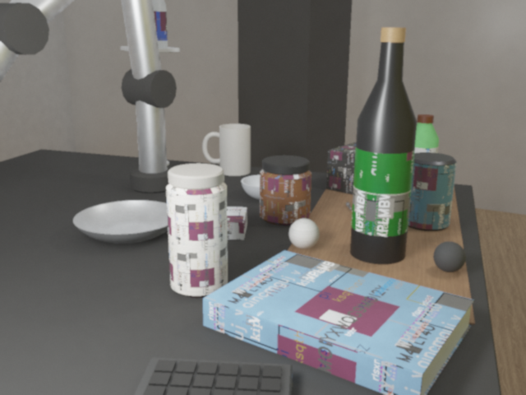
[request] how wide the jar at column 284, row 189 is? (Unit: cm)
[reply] ~7.9 centimetres
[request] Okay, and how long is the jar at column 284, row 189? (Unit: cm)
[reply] ~11.1 centimetres
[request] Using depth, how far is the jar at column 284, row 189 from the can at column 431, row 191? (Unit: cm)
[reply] ~22.1 centimetres
